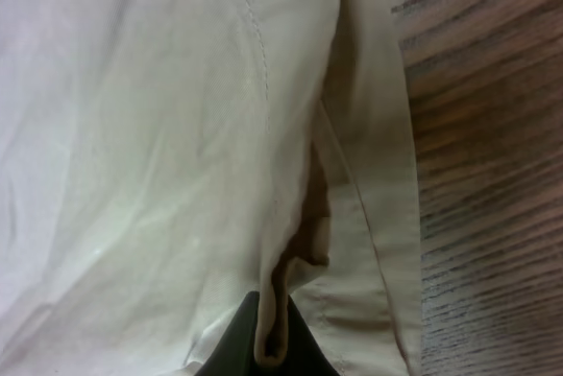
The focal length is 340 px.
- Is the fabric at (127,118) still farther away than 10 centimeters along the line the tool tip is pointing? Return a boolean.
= False
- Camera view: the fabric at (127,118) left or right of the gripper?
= left
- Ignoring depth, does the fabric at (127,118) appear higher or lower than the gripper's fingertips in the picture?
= Higher
